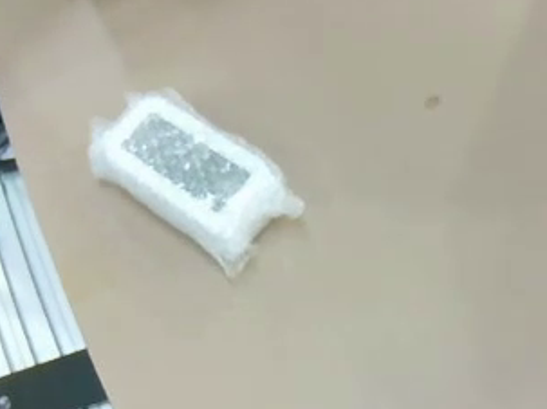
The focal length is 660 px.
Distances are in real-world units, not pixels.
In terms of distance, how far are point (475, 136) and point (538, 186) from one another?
71 millimetres

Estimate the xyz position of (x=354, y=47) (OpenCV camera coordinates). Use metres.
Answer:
(0.076, -0.151, 0.616)

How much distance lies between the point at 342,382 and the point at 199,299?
13.6cm

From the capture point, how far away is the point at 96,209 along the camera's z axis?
1.946 feet

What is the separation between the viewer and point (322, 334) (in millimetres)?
492

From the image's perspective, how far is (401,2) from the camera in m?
0.632

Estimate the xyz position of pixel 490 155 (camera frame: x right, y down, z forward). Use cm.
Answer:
(18.1, -4.4, 53.3)

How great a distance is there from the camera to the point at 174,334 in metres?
0.520

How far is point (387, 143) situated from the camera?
22.03 inches

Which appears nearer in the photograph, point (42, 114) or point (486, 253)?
point (486, 253)

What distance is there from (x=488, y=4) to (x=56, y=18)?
1.564 feet

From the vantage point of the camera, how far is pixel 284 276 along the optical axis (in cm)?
52.1

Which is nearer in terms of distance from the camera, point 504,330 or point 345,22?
point 504,330

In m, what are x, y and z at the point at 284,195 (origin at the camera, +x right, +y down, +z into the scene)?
(0.008, -0.007, 0.514)

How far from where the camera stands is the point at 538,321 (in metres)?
0.460

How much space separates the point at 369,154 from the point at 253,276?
14.4 cm

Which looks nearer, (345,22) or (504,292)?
(504,292)

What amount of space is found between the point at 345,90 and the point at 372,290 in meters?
0.195

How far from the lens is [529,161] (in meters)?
0.523

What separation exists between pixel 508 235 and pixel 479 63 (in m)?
0.176

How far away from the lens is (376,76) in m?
0.595
